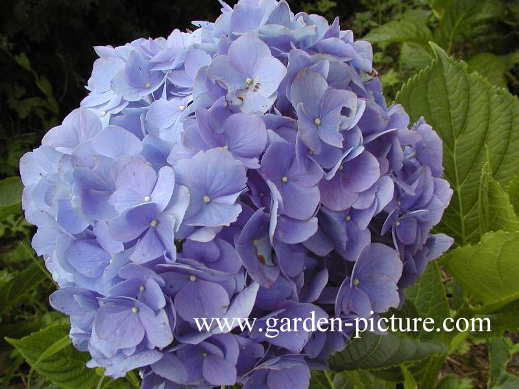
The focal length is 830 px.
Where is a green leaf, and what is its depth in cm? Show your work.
Pixel: (381, 351)
Edge pixels: (329, 358), (445, 345)
Size in the image = √((445 − 329)² + (358 − 345)²) = 117 px
Physical size ≈ 5.8 cm
Distance = focal length × physical size / size in the image = 830 × 5.8 / 117 = 41.1 cm
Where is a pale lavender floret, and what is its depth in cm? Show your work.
Pixel: (248, 74)
Edge pixels: (233, 42), (265, 111)
Size in the image = √((265 − 233)² + (111 − 42)²) = 76 px
Physical size ≈ 3.5 cm
Distance = focal length × physical size / size in the image = 830 × 3.5 / 76 = 38.2 cm
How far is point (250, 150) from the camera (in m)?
0.37
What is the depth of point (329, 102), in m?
0.38
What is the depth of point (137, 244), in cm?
35.9
